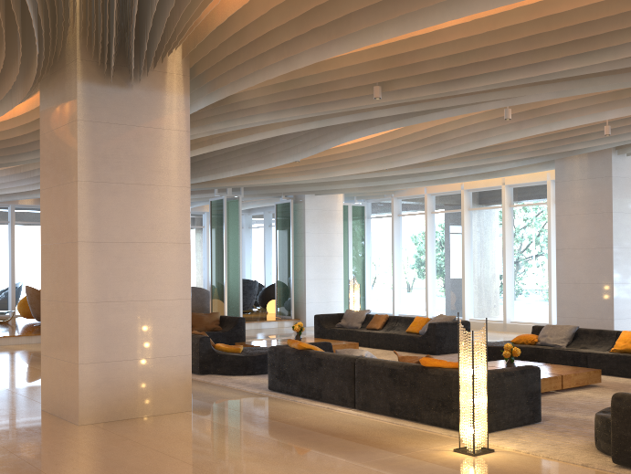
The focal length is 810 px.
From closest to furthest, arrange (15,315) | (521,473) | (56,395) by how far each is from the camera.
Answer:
(521,473), (56,395), (15,315)

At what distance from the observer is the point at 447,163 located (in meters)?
15.8

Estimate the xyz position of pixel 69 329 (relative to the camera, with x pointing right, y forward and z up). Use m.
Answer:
(-2.55, 8.69, -0.97)

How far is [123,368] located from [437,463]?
3.80 meters

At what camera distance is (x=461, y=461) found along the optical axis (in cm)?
648

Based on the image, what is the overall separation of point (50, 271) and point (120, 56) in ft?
8.16

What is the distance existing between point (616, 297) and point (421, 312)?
8.41m

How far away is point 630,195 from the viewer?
14066 mm

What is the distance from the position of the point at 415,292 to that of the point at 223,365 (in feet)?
35.5

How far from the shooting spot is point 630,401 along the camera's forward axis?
5999 mm

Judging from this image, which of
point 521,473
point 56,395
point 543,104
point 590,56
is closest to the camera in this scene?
point 521,473

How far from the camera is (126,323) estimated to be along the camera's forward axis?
877 centimetres

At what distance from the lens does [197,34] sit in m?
8.59

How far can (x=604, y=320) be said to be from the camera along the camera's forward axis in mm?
13842

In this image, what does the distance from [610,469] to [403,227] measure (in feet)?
54.3

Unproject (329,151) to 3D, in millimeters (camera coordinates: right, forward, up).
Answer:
(284, 16345, 1721)

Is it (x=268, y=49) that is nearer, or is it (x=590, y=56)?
(x=590, y=56)

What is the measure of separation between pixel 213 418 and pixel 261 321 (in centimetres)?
1248

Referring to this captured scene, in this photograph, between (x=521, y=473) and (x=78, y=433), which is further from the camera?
(x=78, y=433)

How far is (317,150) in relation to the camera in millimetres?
13689

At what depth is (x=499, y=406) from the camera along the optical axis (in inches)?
296

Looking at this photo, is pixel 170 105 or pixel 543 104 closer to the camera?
pixel 170 105

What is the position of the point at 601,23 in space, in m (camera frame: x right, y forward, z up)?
(2.56, 7.13, 1.92)
